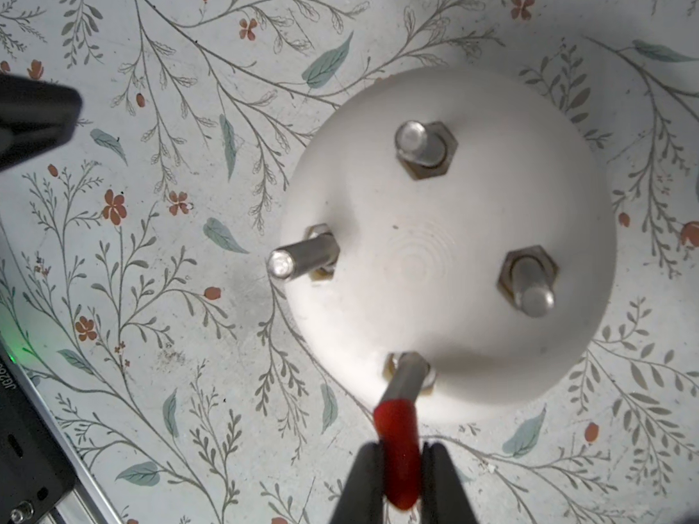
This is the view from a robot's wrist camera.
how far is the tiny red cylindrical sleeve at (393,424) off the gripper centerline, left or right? Left: 3 mm
